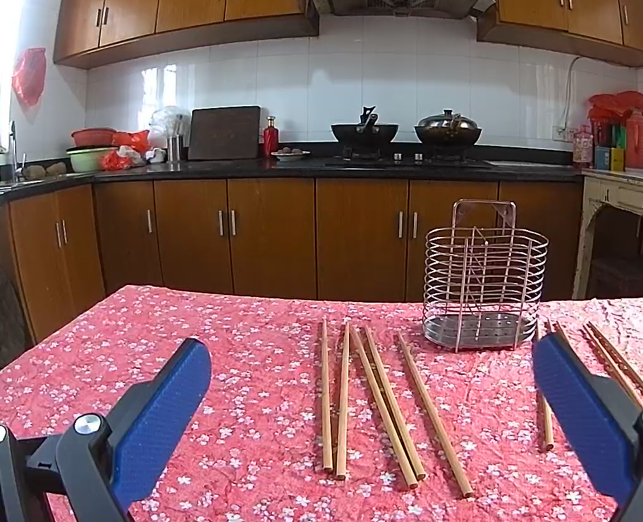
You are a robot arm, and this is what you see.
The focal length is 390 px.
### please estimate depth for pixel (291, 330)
50.2 cm

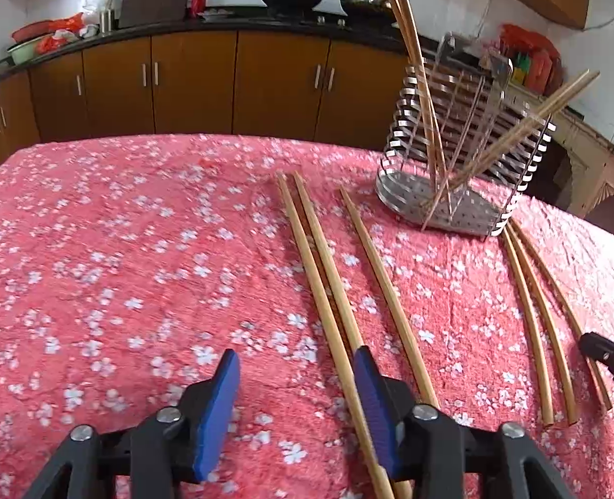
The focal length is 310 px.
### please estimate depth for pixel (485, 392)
14.5 cm

